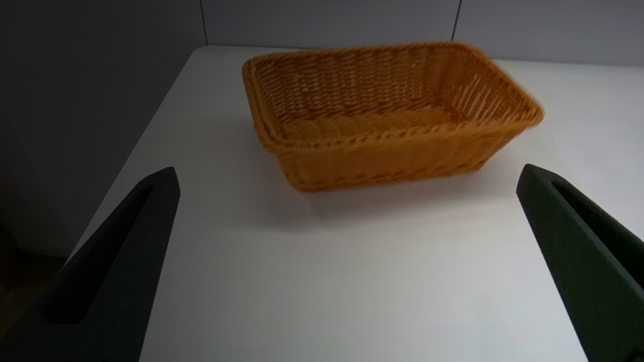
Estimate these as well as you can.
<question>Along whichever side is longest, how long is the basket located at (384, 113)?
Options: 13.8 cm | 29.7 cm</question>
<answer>29.7 cm</answer>
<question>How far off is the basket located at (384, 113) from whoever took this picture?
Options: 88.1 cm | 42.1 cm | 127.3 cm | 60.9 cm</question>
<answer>60.9 cm</answer>
